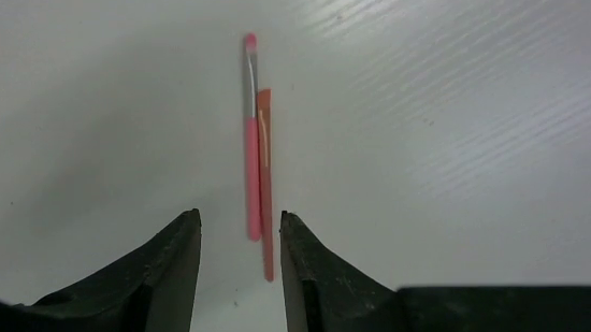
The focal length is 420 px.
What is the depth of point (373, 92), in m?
0.204
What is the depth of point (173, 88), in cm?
20.5
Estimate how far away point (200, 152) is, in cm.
21.4
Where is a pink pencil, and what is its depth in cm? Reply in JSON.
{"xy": [250, 40], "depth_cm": 19.7}
